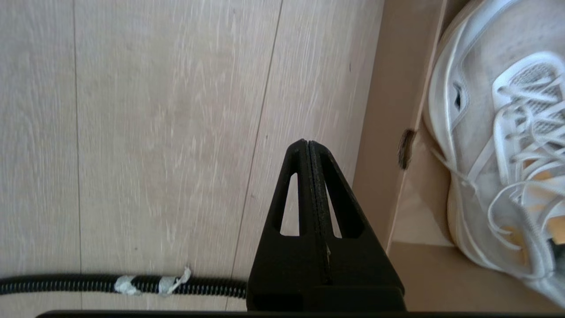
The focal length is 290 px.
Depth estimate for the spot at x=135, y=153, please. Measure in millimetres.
338 mm
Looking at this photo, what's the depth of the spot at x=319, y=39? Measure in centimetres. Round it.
30 cm
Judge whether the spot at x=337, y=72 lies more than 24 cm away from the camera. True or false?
True
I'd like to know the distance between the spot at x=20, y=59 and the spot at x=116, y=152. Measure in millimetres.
131 mm
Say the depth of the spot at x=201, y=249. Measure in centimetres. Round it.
38 cm
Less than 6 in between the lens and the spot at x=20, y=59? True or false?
False
